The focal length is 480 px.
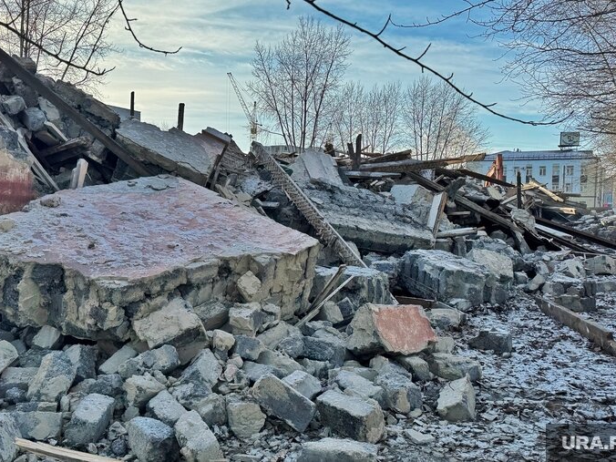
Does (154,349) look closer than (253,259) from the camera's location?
Yes

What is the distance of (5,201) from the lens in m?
4.47

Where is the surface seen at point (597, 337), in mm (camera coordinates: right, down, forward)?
(2558, 942, 4225)

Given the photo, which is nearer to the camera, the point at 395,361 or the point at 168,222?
the point at 395,361

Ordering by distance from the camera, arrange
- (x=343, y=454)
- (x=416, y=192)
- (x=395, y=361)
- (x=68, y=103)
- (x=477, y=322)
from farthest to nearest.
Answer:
1. (x=416, y=192)
2. (x=68, y=103)
3. (x=477, y=322)
4. (x=395, y=361)
5. (x=343, y=454)

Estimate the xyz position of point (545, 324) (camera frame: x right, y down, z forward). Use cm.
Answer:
(248, 98, 498)

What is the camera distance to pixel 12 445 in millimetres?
2093

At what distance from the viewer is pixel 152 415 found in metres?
2.40

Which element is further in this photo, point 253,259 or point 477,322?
point 477,322

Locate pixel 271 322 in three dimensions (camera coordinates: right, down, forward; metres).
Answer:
(-0.28, 0.68, 3.57)

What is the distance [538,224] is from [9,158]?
1116 centimetres

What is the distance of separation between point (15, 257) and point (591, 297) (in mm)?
6106

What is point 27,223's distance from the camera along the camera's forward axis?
3629mm

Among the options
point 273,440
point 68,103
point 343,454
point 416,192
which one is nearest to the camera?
point 343,454

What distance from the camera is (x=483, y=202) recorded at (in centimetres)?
1091

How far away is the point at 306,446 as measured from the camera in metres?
2.14

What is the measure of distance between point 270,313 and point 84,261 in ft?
4.43

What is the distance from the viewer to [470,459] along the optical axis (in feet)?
7.68

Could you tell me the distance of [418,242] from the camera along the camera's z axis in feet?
24.0

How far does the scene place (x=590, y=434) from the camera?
8.49 feet

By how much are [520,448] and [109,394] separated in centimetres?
216

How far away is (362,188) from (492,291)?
4003 millimetres

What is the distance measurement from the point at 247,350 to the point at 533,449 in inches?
66.3
